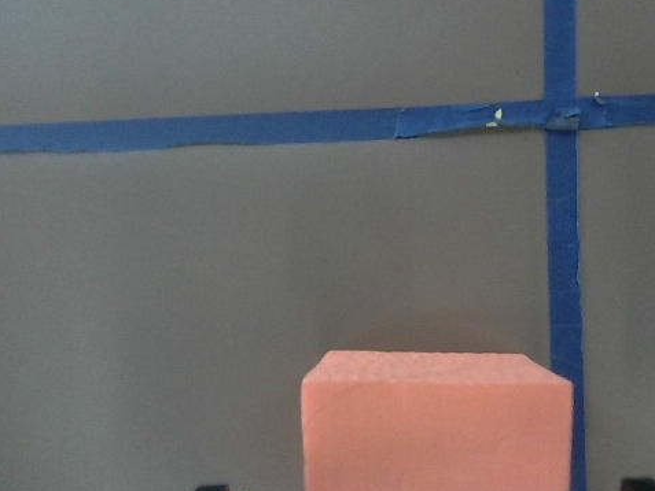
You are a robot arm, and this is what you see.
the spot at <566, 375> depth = 19 centimetres
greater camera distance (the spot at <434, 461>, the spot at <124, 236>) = The spot at <124, 236>
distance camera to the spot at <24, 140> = 21 centimetres
